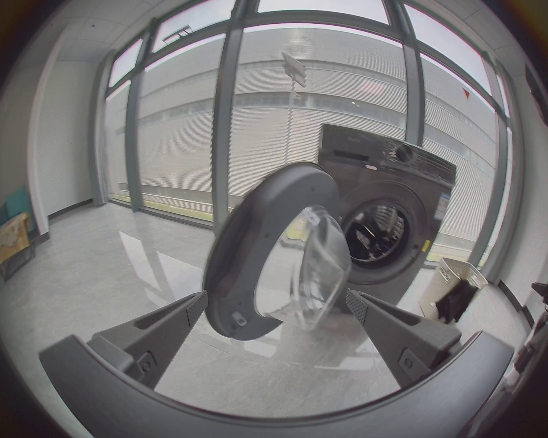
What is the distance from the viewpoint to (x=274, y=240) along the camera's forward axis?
22.3 centimetres

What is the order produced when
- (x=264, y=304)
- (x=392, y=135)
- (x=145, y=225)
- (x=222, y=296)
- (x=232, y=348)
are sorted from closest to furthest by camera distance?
(x=222, y=296) < (x=264, y=304) < (x=232, y=348) < (x=392, y=135) < (x=145, y=225)

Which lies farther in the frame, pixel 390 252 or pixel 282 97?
pixel 282 97

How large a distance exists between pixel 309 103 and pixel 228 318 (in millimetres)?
1262

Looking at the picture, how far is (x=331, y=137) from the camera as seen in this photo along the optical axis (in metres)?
0.415

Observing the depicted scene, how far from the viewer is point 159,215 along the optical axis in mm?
1554

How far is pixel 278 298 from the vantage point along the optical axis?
240 millimetres

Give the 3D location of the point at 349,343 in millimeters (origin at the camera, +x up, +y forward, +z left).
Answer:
(-579, 513, -352)

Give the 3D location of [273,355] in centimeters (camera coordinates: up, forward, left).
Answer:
(-56.1, 47.2, 0.2)

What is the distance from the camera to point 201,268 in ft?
3.007

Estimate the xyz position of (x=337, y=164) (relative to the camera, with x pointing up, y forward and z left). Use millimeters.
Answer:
(177, 444, -209)

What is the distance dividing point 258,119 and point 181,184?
1.028m

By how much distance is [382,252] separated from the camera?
61.6 centimetres

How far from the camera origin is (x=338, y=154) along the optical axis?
42.9cm

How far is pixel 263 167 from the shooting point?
115.7 cm

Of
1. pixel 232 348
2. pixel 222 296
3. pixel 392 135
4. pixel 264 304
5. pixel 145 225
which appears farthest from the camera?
pixel 145 225

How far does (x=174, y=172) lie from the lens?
1383 millimetres

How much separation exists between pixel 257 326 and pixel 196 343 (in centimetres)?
46.0

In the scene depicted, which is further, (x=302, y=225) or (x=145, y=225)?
(x=145, y=225)

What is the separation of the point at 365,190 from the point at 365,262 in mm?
349

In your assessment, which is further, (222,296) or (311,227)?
(311,227)

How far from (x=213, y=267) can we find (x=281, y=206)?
125 mm

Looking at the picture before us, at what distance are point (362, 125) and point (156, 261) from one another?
1.792 m
